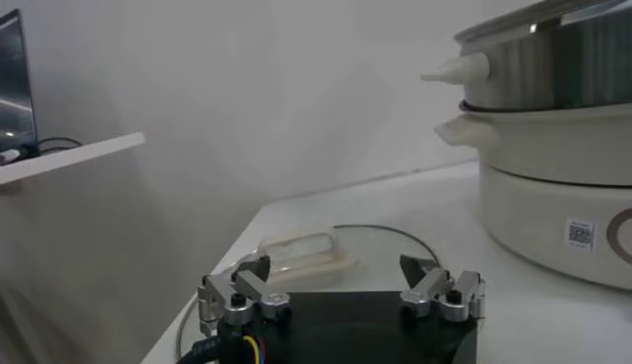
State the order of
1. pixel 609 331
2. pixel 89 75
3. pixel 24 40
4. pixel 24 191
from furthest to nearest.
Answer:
pixel 24 191, pixel 89 75, pixel 24 40, pixel 609 331

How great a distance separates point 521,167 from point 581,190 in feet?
0.15

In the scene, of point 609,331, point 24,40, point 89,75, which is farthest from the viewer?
point 89,75

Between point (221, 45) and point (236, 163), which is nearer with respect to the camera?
point (221, 45)

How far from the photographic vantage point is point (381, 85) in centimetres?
60.6

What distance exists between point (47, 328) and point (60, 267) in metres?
0.23

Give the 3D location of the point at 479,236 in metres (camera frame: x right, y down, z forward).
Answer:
(0.185, 0.060, 0.372)

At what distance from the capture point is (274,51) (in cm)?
60.8

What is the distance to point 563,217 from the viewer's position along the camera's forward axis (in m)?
0.25

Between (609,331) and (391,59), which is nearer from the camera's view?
(609,331)

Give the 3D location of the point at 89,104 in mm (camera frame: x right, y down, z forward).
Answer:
(-485, -170, 678)

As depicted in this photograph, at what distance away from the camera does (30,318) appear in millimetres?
900

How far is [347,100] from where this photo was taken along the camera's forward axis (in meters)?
0.62

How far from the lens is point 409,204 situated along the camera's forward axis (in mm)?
511

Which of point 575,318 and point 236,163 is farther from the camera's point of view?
point 236,163

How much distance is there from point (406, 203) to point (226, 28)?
1.496 ft

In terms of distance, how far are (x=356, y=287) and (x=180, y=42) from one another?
56.3 cm

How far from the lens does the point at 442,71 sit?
29.8 centimetres

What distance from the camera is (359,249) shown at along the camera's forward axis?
16.15 inches

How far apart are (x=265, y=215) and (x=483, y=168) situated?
0.41m

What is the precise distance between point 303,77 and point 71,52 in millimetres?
476

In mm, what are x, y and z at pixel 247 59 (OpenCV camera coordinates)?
(-137, -238, 617)

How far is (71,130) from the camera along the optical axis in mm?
701
